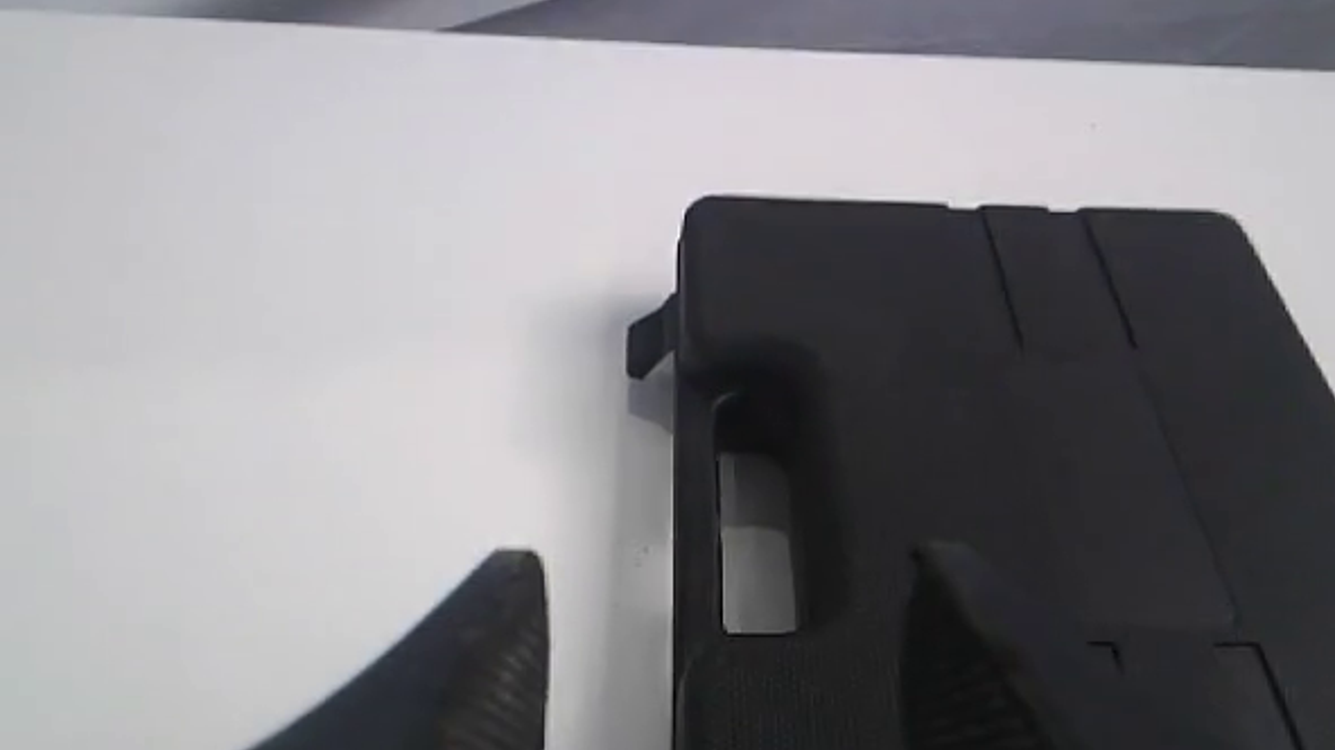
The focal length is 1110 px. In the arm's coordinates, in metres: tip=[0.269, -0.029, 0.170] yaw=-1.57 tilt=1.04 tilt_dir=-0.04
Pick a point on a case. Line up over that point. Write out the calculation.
Case: pixel (1060, 448)
Where the gripper would land: below the image
Offset right in the image: about 0.115 m
Offset up in the image: about 0.145 m
Image right, in the arm's axes = (cos(yaw), sin(yaw)) = (cos(-1.57), sin(-1.57)) = (0.001, -1.000)
Image up, in the arm's axes = (-sin(yaw), cos(yaw)) = (1.000, 0.001)
Move = offset right * image right + offset up * image up = 0.115 * (0.001, -1.000) + 0.145 * (1.000, 0.001) = (0.145, -0.115) m
Target = tip + move = (0.269, -0.029) + (0.145, -0.115) = (0.414, -0.144) m
Distance to move = sqrt(0.145^2 + (-0.115)^2) = 0.185 m
Already lined up (within 0.02 m)? 0.185 >= 0.02, so no
